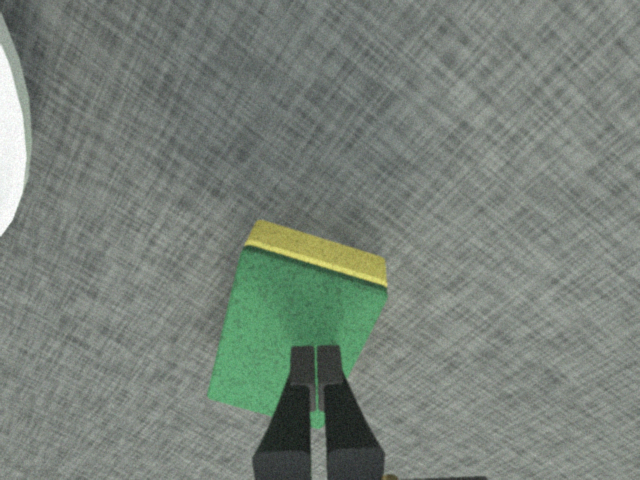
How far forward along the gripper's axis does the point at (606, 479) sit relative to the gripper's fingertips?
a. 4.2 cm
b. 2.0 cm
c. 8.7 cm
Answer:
b
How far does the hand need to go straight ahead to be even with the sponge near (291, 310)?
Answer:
0.8 cm
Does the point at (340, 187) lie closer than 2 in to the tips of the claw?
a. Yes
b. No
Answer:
b
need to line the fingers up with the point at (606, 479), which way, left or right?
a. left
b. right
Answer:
b
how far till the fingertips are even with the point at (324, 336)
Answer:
0.7 cm
